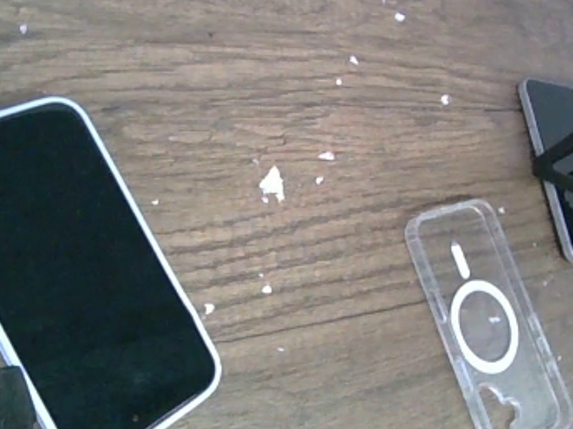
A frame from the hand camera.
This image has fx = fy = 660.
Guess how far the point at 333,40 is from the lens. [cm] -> 40.8 cm
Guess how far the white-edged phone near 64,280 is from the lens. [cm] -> 27.8 cm
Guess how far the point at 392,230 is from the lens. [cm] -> 38.7 cm
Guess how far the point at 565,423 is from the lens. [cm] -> 41.2 cm
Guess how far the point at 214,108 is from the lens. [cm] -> 35.0 cm
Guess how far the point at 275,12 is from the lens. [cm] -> 39.1 cm
